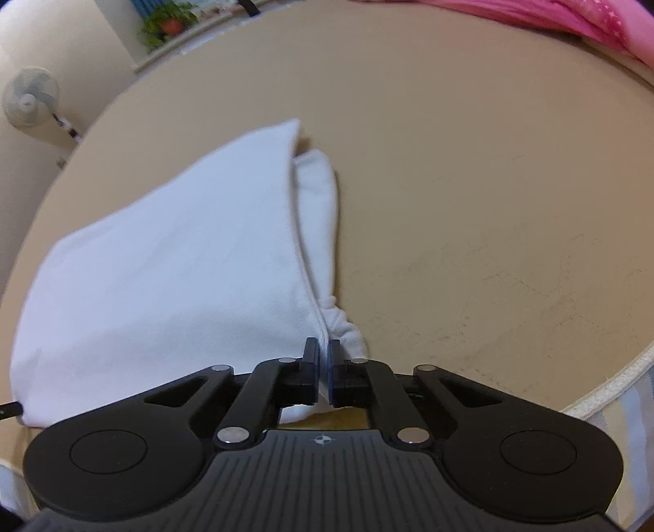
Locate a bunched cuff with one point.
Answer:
[346,323]

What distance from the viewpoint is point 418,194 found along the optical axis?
222 mm

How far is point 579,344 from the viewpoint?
0.444ft

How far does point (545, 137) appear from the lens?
0.217 metres

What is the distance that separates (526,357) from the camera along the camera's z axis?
14.5cm

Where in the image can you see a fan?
[29,100]

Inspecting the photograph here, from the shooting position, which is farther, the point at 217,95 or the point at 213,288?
the point at 217,95

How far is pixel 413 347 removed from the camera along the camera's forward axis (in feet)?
0.558

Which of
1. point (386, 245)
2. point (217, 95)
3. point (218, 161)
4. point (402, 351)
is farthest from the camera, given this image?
point (217, 95)

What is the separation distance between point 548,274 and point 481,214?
66 mm

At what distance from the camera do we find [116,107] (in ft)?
2.958

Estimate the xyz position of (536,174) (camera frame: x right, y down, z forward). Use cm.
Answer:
(17.5, -8.3, 20.1)

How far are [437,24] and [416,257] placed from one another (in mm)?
568

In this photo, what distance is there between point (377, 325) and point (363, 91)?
29.2 centimetres

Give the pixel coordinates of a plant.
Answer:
[165, 17]

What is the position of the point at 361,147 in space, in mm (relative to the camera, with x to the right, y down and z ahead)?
(34, -119, 268)

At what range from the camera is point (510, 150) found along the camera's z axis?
0.220 metres

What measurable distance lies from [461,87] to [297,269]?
0.981ft

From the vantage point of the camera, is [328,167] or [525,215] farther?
[328,167]

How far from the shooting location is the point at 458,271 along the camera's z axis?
0.183 metres
